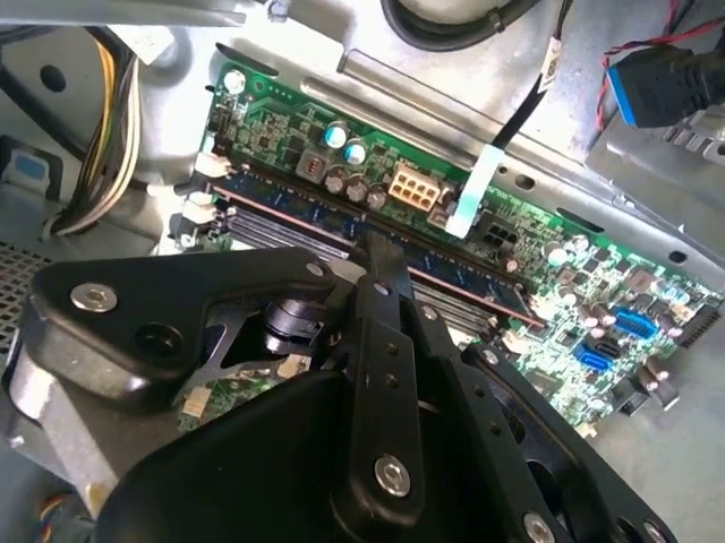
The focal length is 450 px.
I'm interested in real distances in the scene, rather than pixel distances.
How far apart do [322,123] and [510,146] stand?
8.0 cm

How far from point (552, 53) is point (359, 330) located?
0.413ft

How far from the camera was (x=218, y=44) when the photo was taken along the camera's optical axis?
0.564 feet

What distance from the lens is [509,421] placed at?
0.103m

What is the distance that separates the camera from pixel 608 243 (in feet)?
0.642

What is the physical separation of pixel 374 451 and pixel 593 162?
6.55 inches

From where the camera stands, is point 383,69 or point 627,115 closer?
point 627,115

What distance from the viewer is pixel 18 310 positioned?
0.492 ft

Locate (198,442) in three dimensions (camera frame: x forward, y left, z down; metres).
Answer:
(0.062, 0.023, 0.024)

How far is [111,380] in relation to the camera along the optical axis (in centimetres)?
6.3

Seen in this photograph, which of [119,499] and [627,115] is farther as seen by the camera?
[627,115]

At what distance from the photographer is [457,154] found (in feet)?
0.616

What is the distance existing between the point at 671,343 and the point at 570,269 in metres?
0.072

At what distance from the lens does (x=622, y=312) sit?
0.206 meters

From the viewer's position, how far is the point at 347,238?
0.582 feet

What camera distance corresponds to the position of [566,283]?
0.205 metres

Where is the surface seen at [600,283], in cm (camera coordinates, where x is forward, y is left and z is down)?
(20.4, -11.0, 0.6)

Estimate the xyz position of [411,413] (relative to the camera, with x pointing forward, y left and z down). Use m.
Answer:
(0.076, -0.009, 0.024)

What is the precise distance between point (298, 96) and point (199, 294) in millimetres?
115

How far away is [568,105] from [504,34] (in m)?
0.040

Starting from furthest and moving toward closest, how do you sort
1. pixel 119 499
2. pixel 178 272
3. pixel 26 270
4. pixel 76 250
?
pixel 76 250 > pixel 26 270 > pixel 178 272 > pixel 119 499

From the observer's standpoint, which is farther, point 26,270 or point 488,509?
point 26,270

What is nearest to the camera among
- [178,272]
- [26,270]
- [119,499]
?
[119,499]
